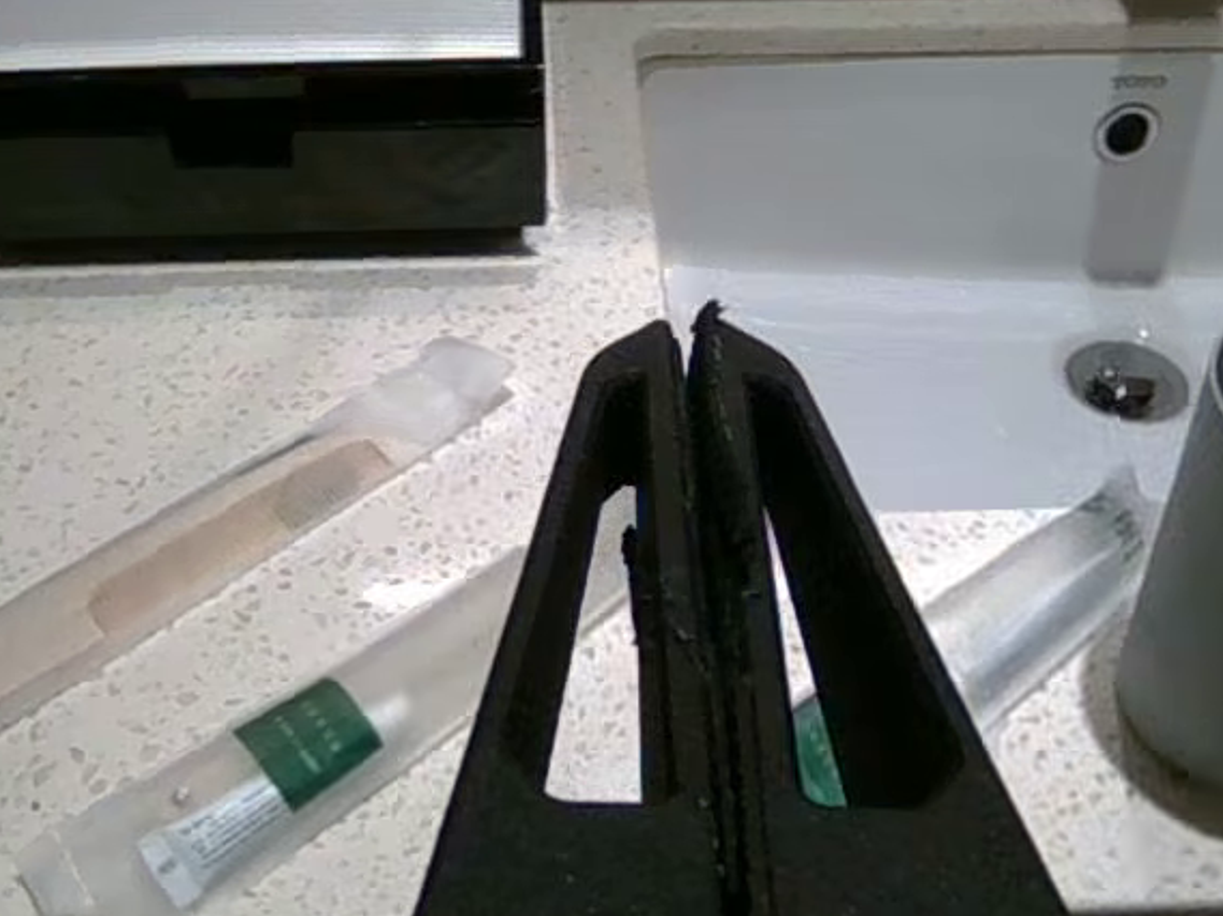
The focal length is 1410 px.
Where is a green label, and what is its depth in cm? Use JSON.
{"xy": [306, 738], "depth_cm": 35.1}
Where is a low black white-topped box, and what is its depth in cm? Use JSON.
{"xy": [239, 61], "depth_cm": 48.3}
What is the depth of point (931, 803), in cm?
8.5
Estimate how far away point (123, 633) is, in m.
0.391
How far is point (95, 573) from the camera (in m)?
0.405
